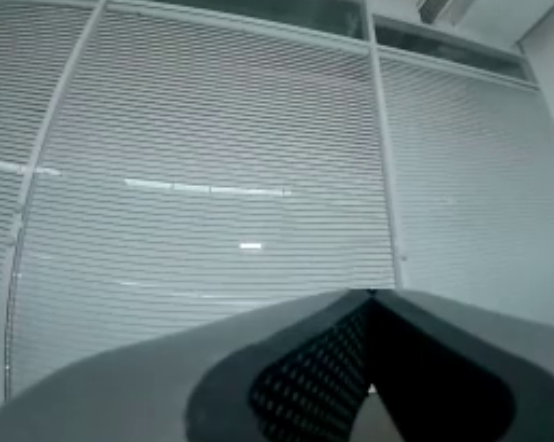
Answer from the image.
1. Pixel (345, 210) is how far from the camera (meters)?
1.20 m
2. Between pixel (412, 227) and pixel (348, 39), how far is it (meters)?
0.93 m
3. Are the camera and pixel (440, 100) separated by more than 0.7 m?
yes
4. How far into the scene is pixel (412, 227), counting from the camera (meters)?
1.21 m
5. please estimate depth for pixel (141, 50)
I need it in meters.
1.20 m
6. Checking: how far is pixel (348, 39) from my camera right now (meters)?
1.36 m
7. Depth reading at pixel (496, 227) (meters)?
1.26 m
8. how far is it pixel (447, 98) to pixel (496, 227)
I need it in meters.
0.70 m
